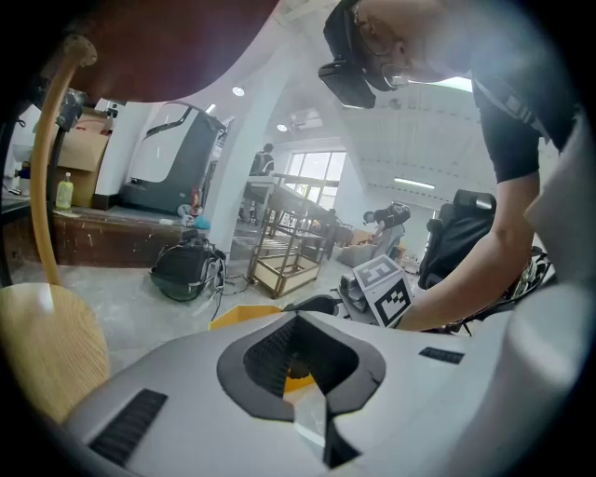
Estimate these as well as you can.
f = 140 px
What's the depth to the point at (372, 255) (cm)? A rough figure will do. 232 cm
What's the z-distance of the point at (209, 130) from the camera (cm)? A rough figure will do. 101 cm
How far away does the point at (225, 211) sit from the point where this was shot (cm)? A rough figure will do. 103 cm
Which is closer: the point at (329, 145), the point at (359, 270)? the point at (359, 270)
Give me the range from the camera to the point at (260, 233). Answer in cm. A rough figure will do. 101 cm
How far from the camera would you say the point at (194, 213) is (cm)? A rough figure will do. 112 cm
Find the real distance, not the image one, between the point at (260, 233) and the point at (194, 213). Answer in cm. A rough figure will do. 72 cm
